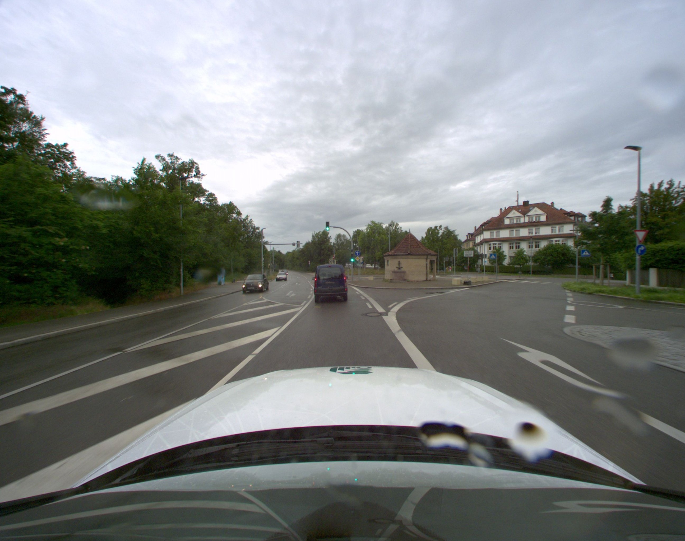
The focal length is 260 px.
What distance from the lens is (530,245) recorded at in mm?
60570

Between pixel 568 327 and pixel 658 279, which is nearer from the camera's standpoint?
pixel 568 327

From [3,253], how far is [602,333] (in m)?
17.7

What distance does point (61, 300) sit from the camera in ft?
36.5

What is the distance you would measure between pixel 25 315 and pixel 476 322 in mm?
15802

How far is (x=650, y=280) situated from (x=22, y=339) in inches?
1345

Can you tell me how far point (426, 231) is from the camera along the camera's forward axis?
5544cm

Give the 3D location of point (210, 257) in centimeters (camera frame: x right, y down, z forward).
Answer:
(-2035, -166, 3804)

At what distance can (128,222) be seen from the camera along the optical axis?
1637 cm

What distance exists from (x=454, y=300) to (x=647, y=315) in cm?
645

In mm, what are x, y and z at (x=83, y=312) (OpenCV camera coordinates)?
(-11009, 1796, 10687)

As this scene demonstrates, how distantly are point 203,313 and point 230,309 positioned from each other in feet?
3.45

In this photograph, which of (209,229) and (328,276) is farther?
(209,229)

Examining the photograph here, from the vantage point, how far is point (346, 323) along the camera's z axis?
7294 millimetres

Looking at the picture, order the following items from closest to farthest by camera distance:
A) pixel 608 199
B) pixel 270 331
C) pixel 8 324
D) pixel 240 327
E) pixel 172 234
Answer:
pixel 270 331
pixel 240 327
pixel 8 324
pixel 172 234
pixel 608 199

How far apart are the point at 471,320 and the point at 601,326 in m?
3.39

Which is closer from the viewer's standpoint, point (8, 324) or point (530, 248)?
point (8, 324)

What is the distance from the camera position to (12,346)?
19.9 ft

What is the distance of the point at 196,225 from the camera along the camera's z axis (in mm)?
18508

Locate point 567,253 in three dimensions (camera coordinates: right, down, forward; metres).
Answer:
(44.52, -3.12, 51.75)

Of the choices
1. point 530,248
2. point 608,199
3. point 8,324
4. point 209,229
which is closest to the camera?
point 8,324

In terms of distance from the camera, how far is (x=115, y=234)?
14.9 m

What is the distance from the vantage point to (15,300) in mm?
9802
